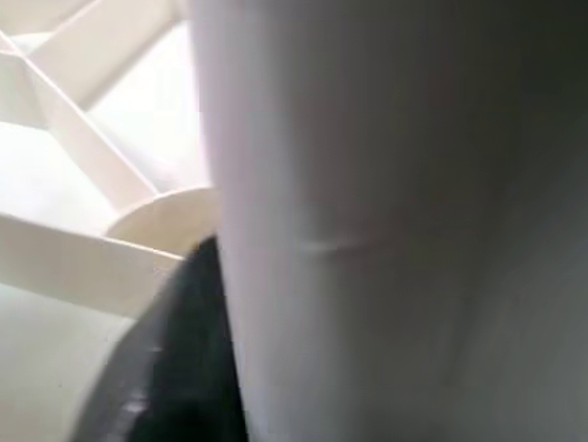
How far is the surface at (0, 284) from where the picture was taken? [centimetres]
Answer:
16.0
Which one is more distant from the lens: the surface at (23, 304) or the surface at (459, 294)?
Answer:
surface at (23, 304)
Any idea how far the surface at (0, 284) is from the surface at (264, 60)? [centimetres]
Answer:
13.8
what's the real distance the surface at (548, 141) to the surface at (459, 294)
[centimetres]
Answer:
1.7
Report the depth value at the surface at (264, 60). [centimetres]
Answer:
4.8
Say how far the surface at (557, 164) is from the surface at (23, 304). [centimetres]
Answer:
14.4
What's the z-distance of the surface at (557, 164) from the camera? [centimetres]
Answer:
4.4
